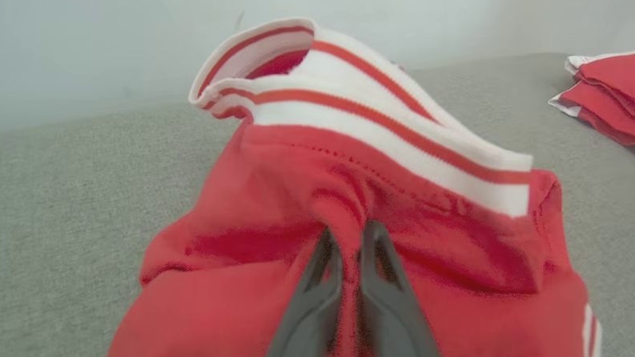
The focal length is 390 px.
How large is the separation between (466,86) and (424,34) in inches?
9.32

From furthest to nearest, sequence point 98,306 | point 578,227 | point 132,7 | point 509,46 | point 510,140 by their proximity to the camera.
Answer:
point 509,46
point 132,7
point 510,140
point 578,227
point 98,306

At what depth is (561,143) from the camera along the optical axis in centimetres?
32.2

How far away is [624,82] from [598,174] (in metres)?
0.128

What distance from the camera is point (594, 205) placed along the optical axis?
26.4cm

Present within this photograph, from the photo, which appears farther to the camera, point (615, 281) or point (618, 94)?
point (618, 94)

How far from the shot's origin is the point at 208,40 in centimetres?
44.5

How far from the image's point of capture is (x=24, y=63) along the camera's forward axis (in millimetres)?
379

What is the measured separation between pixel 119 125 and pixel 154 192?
2.99 inches

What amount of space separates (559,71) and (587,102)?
11.9 centimetres

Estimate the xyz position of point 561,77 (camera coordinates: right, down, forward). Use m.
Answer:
(0.284, -0.118, 0.438)

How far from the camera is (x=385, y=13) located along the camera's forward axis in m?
0.529

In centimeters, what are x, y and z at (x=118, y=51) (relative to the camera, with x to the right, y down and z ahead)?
(-19.7, -12.5, 41.0)

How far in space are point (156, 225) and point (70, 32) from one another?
0.916 ft

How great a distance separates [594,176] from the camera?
29.0 cm

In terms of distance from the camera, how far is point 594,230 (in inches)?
9.63

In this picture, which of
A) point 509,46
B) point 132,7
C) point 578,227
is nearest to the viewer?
point 578,227

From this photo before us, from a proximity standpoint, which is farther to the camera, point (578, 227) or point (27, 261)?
point (578, 227)

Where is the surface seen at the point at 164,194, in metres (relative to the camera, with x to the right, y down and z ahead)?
(-0.084, 0.009, 0.220)

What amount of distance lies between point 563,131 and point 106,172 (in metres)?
0.363

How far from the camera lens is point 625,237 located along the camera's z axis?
0.245 metres

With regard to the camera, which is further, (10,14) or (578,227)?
(10,14)

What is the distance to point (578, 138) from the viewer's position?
33.2 centimetres
